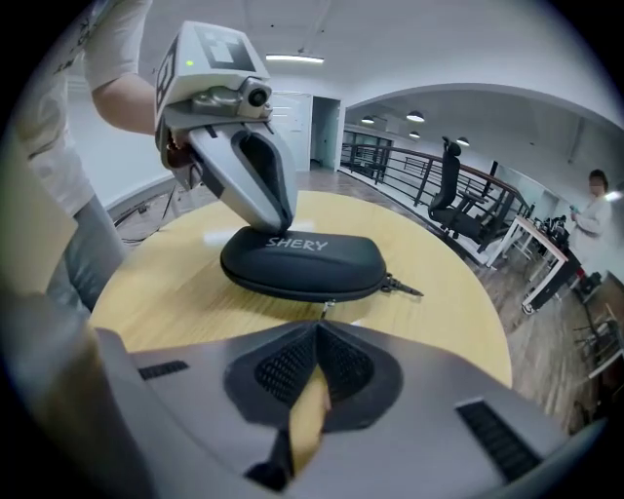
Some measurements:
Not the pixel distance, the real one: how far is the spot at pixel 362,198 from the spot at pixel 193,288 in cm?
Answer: 279.6 cm
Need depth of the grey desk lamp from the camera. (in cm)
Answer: grey desk lamp not found
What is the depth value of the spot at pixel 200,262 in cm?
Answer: 17.2 cm
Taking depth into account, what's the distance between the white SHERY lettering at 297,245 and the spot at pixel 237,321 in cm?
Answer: 9.5 cm
